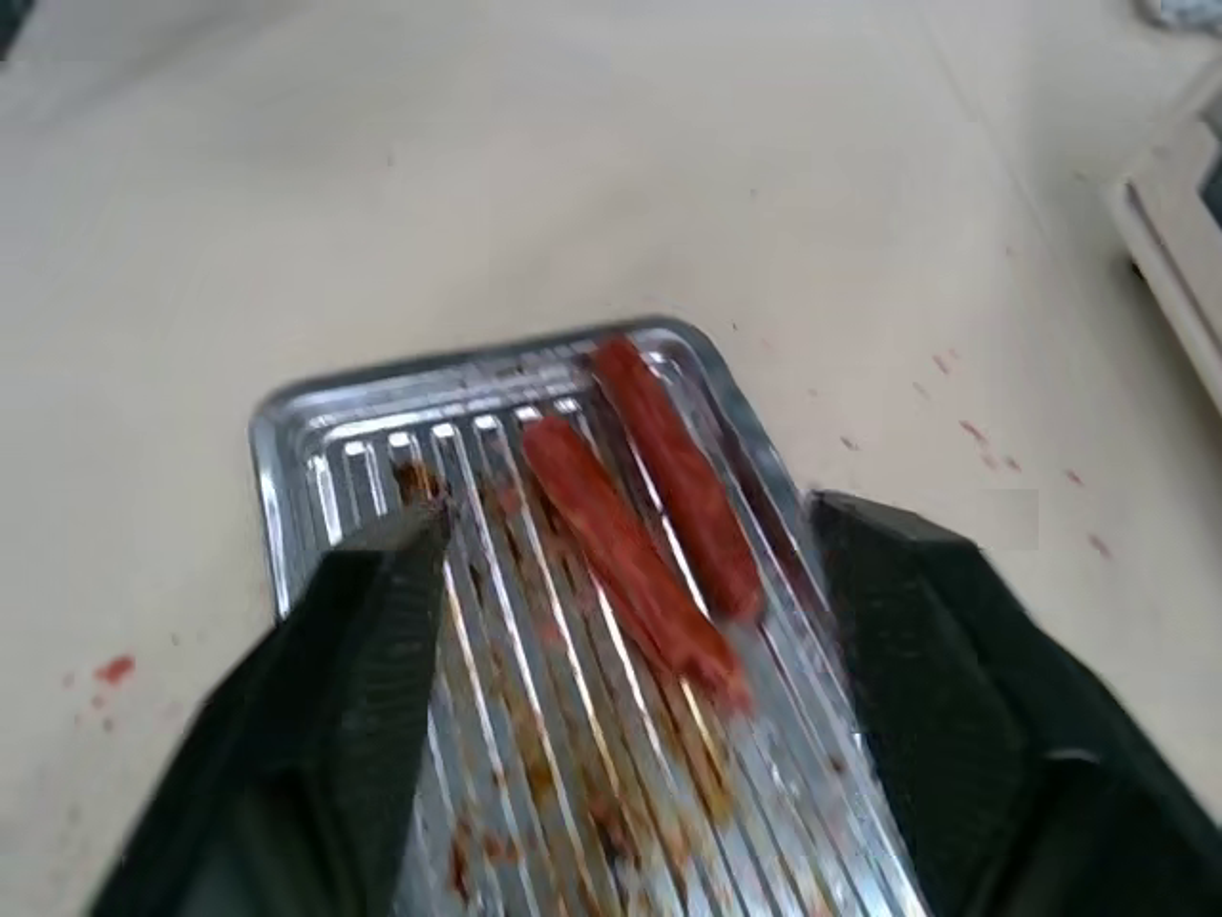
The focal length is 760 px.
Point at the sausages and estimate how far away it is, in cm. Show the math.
Pixel: (623, 545)
Endpoints: (530, 425), (728, 711)
Size in the image = sqrt((728 - 530)^2 + (711 - 425)^2) = 348 px
True size ≈ 8.7 cm
Distance from the camera = focal length * true size / size in the image = 760 * 8.7 / 348 = 19.0 cm
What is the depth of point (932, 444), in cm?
23.1
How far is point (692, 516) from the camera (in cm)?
19.3
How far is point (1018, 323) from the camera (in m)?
0.262
